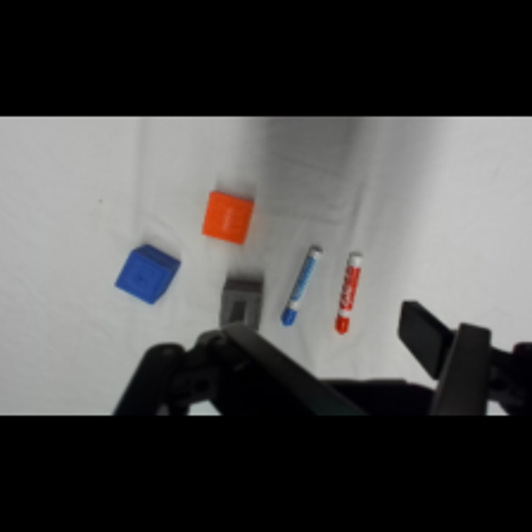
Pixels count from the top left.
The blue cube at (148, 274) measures 59 mm across.
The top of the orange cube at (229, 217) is 49 mm above the work surface.
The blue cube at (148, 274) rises 50 mm from the work surface.
